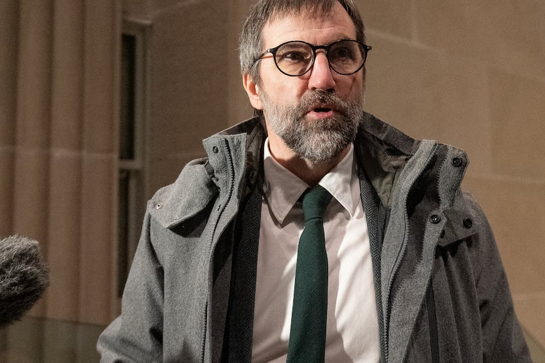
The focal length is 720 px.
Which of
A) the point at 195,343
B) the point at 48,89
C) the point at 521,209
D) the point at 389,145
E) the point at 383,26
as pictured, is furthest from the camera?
the point at 521,209

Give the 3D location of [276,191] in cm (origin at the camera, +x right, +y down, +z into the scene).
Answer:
(1, 3, 173)

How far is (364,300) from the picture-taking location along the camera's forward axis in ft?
5.17

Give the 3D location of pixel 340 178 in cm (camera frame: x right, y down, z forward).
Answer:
(16, -1, 171)

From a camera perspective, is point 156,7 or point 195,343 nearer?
point 195,343

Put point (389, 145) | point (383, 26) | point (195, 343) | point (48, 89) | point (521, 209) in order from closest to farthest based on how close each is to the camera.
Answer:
1. point (195, 343)
2. point (389, 145)
3. point (48, 89)
4. point (383, 26)
5. point (521, 209)

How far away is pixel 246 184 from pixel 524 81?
10.5 feet

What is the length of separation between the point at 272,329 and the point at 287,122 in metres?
0.49

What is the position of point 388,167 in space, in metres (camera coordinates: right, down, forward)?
(0.28, -0.03, 1.70)

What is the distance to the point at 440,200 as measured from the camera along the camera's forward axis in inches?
61.8

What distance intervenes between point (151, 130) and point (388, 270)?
181 centimetres

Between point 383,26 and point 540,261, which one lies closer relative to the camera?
point 383,26

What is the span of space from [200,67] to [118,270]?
884mm

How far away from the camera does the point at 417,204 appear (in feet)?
5.22

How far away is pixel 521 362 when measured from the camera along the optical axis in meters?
1.59

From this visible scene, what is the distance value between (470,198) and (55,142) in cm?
163

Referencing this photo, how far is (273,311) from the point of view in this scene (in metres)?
1.60

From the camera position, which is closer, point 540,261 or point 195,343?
point 195,343

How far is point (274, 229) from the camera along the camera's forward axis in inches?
66.3

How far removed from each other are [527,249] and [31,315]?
2.86 meters

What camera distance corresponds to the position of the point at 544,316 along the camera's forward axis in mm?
4238

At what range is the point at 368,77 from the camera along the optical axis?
3.40 m

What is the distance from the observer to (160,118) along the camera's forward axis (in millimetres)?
3063
